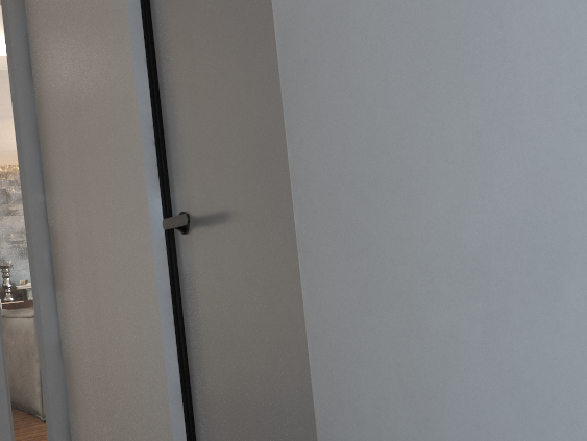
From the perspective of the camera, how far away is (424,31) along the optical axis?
1.08 meters

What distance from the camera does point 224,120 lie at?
2.12 metres

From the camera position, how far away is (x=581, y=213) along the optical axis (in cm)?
89

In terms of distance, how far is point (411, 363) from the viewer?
1142mm

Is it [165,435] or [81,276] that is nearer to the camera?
[165,435]

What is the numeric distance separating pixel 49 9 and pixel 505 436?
2575mm

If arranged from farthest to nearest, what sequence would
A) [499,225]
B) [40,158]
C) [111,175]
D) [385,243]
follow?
[40,158]
[111,175]
[385,243]
[499,225]

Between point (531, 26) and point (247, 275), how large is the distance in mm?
1237

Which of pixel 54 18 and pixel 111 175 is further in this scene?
pixel 54 18

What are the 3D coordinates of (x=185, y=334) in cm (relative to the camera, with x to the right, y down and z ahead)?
(-29, 30, 243)

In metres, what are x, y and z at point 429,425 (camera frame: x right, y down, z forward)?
(0.17, 0.25, 1.12)

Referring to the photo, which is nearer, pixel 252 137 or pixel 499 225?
pixel 499 225

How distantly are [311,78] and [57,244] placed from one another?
7.21 ft

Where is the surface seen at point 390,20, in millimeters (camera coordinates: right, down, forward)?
(119, -244, 1137)

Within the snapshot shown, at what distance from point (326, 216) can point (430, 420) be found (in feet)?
1.09

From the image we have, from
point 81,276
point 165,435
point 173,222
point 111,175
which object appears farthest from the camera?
point 81,276

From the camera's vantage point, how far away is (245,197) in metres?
2.06

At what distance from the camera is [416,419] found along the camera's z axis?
1.14 metres

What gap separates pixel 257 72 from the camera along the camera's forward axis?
1.97 meters

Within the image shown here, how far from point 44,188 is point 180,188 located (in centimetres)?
122

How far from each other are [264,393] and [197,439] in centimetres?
45

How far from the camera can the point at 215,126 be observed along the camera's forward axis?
2170mm

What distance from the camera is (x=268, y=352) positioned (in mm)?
2011
